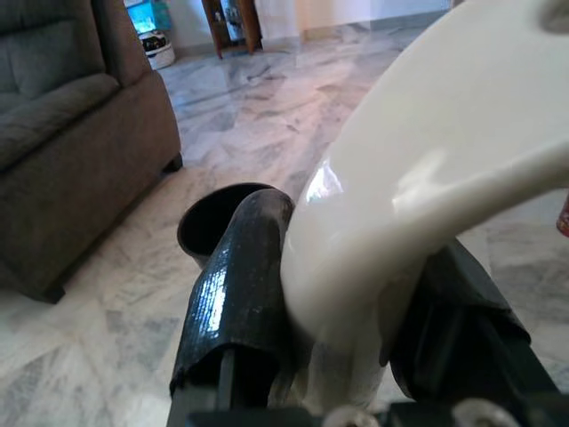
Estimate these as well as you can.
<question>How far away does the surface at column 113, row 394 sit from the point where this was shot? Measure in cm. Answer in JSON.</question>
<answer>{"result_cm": 90.1}</answer>
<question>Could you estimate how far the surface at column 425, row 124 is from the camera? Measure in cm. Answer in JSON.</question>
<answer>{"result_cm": 6.1}</answer>
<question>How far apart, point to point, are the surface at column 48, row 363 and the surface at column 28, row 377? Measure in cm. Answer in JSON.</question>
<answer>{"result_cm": 5.4}</answer>
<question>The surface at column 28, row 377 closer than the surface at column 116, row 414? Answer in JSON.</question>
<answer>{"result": false}</answer>
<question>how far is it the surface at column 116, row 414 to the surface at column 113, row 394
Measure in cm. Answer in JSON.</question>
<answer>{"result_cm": 5.3}</answer>
